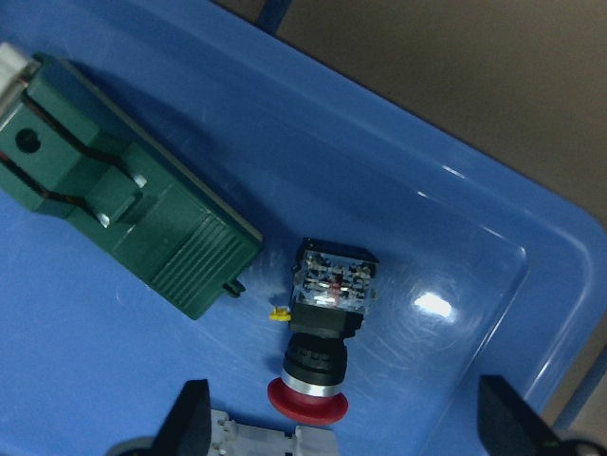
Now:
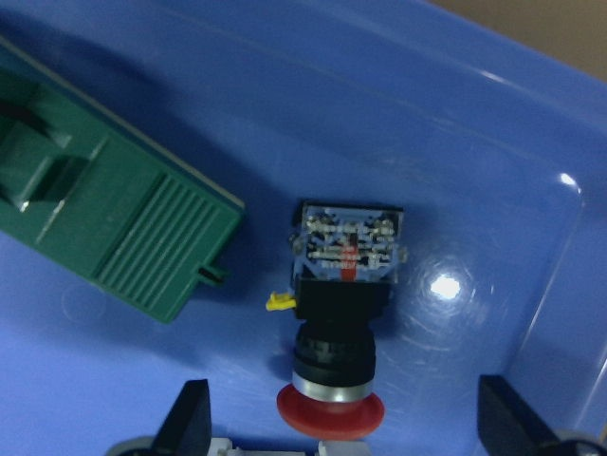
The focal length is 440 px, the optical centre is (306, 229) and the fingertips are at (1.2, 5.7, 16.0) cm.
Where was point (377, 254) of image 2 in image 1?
[356, 291]
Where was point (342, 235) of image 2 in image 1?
[331, 274]
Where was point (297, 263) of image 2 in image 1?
[295, 289]
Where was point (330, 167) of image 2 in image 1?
[331, 217]
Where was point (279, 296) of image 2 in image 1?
[279, 310]
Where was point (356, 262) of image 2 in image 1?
[338, 295]
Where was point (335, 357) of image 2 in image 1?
[315, 362]
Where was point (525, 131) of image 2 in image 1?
[486, 213]
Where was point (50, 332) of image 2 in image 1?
[104, 311]
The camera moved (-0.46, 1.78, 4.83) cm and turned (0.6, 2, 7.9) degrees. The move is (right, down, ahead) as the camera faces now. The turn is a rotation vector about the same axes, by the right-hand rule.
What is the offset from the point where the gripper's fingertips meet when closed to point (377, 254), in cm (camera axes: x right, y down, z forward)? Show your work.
In image 1: (356, 291)
Lens distortion: small
Corrected for the turn = (356, 291) rotated by (-0.6, -2, -7.9) degrees = (349, 289)
Parallax in y = 289 - 254 = 35 px
Pixels from centre = 289 - 229 = 60 px
Depth = (focal length * move down - pixels from centre * move ahead) / parallax = (440 * 1.78 - 60 * 4.83) / 35 = (783.2 - 289.8) / 35 = 493.4 / 35 = 14.1 cm
Right of the camera = (x - centre x) * depth / focal length = (377 - 306) * 14.1 / 440 = 2.3 cm
Down from the camera = (y - centre y) * depth / focal length = (254 - 229) * 14.1 / 440 = 0.8 cm
From the fingertips = (right, down, depth) - fingertips = (2.3, 0.8, 14.1) - (1.2, 5.7, 16.0) = (1.1, -4.9, -1.9) cm
Between the fingers? no
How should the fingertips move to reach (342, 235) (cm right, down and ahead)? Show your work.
In image 1: (331, 274)
Lens distortion: small
Corrected for the turn = (331, 274) rotated by (-0.6, -2, -7.9) degrees = (322, 276)
Parallax in y = 276 - 235 = 41 px
Pixels from centre = 276 - 229 = 47 px
Depth = (focal length * move down - pixels from centre * move ahead) / parallax = (440 * 1.78 - 47 * 4.83) / 41 = (783.2 - 227.01) / 41 = 556.19 / 41 = 13.6 cm
Right of the camera = (x - centre x) * depth / focal length = (342 - 306) * 13.6 / 440 = 1.1 cm
Down from the camera = (y - centre y) * depth / focal length = (235 - 229) * 13.6 / 440 = 0.2 cm
From the fingertips = (right, down, depth) - fingertips = (1.1, 0.2, 13.6) - (1.2, 5.7, 16.0) = (-0.1, -5.5, -2.4) cm
Between the fingers? no
